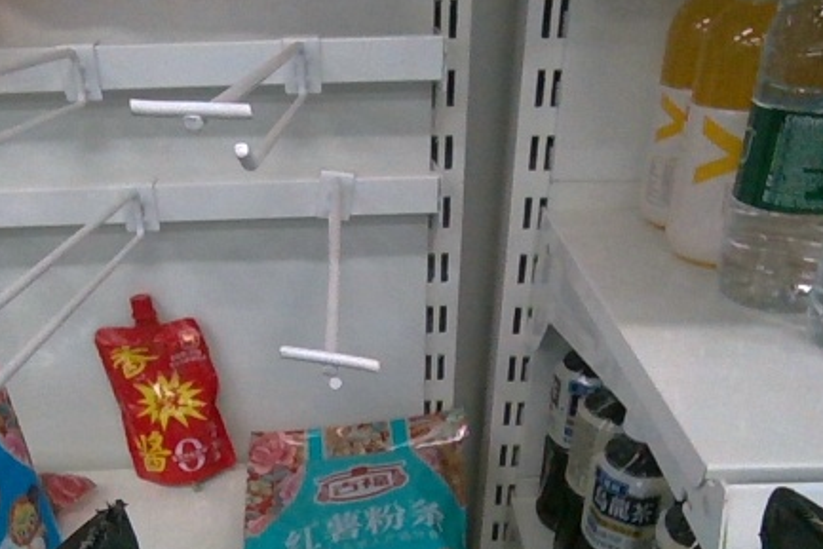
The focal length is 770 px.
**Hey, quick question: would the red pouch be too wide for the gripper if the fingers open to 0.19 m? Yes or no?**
no

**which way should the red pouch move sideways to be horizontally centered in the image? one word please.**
right

